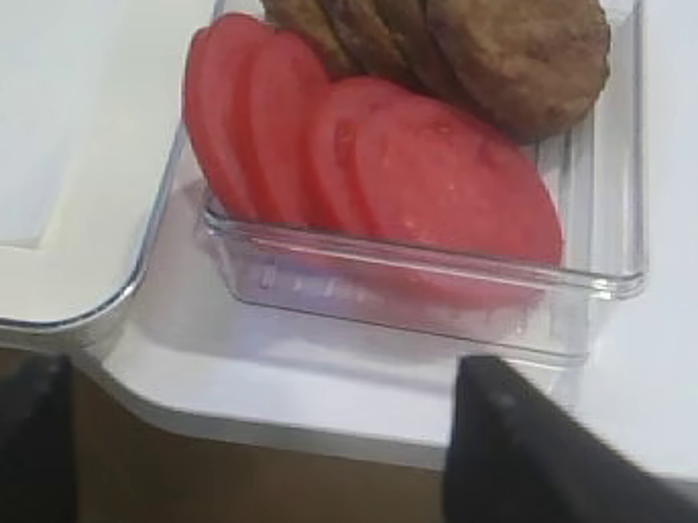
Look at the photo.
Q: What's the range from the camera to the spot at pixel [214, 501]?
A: 113.8 cm
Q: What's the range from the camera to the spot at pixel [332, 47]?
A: 35.5 cm
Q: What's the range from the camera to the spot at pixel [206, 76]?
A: 29.7 cm
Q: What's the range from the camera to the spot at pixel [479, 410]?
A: 10.6 cm
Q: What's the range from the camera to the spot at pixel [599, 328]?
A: 33.8 cm
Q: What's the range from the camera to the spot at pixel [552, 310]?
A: 33.5 cm
